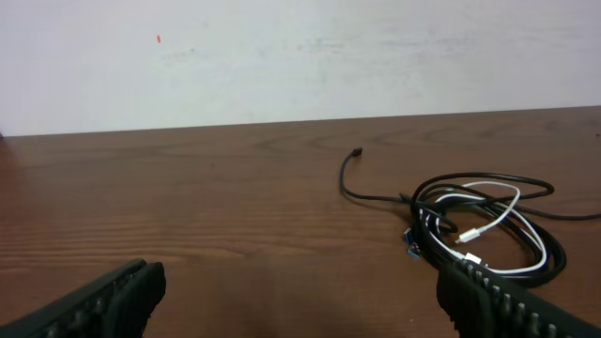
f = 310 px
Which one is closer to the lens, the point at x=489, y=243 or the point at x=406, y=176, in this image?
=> The point at x=489, y=243
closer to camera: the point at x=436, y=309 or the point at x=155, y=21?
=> The point at x=436, y=309
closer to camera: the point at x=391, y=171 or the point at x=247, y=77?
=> The point at x=391, y=171
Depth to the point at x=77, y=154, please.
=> Around 531 millimeters
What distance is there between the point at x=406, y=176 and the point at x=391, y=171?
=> Around 24 millimeters
